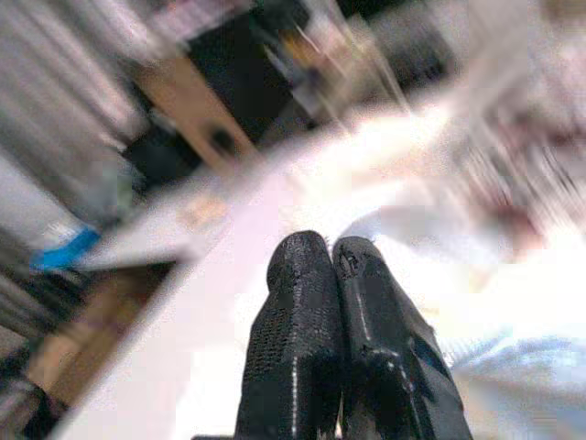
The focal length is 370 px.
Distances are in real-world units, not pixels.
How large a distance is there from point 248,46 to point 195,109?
0.692ft

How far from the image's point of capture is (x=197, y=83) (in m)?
0.868

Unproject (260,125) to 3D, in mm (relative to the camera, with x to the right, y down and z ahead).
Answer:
(-85, -248, 942)

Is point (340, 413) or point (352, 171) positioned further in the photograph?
point (352, 171)

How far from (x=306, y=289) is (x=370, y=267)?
15 mm

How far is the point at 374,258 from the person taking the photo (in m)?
0.078

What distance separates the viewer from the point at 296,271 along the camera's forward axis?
2.91 inches

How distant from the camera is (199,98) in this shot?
35.35 inches

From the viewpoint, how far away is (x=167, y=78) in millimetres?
897

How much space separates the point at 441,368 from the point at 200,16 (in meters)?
0.973

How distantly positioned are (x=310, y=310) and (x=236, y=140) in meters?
0.922

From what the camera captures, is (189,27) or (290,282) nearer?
(290,282)

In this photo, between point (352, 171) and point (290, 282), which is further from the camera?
point (352, 171)

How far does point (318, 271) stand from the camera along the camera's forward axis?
7.5cm

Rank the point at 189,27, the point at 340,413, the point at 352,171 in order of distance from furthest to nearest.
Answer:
the point at 189,27, the point at 352,171, the point at 340,413

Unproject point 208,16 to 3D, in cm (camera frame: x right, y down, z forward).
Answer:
(-20.2, -49.0, 86.8)

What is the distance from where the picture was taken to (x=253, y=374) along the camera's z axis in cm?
6.0

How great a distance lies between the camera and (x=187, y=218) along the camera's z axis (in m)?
0.888

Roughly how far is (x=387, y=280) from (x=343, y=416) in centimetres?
2.6

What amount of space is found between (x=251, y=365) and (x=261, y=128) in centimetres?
92.3

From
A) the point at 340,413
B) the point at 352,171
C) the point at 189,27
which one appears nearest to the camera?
the point at 340,413

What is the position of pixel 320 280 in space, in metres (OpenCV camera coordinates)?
(0.005, 0.011, 0.072)

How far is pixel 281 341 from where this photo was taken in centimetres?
6.1
